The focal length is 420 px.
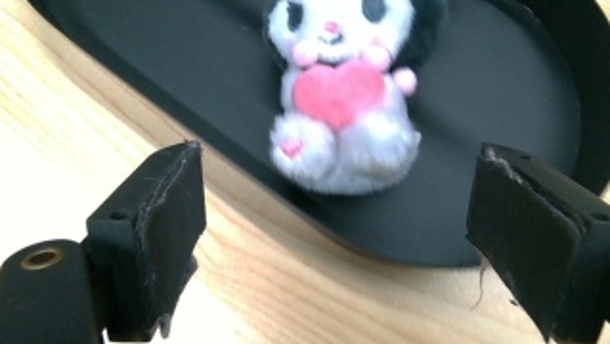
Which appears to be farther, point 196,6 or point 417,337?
point 196,6

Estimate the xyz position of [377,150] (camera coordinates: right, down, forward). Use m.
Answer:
(0.023, -0.007, 0.134)

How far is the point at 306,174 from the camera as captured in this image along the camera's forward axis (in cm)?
14.3

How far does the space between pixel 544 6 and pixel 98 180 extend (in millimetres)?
223

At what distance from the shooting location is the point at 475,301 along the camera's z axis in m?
0.174

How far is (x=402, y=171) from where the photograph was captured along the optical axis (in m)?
0.138

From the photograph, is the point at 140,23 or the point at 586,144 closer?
the point at 586,144

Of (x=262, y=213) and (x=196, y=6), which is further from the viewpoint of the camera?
(x=196, y=6)

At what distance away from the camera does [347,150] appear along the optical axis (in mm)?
140

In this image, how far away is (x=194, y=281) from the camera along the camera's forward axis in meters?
0.176

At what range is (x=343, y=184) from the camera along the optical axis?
0.152 meters

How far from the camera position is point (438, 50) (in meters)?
0.199

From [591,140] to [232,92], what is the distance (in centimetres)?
16.0

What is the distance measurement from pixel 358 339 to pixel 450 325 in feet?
0.124

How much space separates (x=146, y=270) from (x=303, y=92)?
0.090 meters

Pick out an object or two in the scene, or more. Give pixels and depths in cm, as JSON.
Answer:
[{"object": "small black-and-white plush toy", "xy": [343, 69], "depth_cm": 14.3}, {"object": "black oval tray", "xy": [136, 2], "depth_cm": 20.5}]

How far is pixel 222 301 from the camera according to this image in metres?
0.174

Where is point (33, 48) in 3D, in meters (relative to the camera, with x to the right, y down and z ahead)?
(-0.135, -0.061, 0.202)
